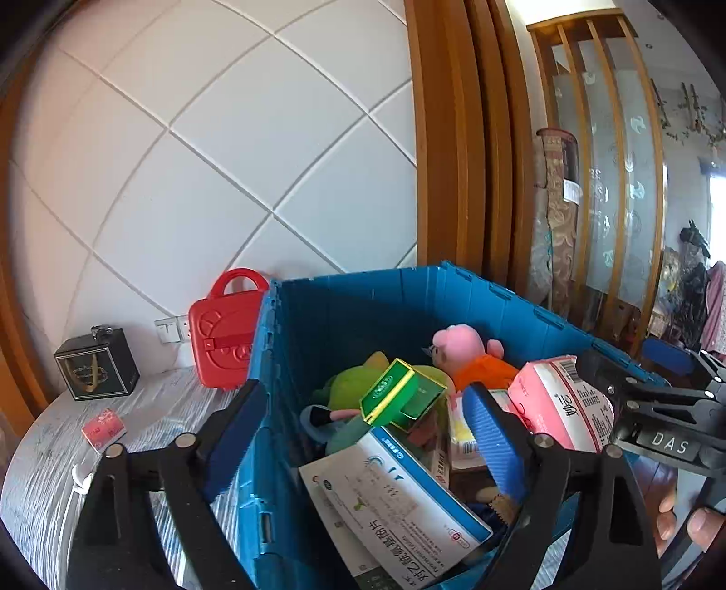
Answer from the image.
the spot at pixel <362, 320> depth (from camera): 0.633 metres
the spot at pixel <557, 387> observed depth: 0.190 metres
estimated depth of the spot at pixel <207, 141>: 0.578 metres
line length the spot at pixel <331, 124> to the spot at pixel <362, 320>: 0.575 metres
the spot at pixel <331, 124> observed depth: 0.687 metres
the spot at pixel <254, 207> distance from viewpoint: 0.698 metres
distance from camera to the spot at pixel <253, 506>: 0.122 metres
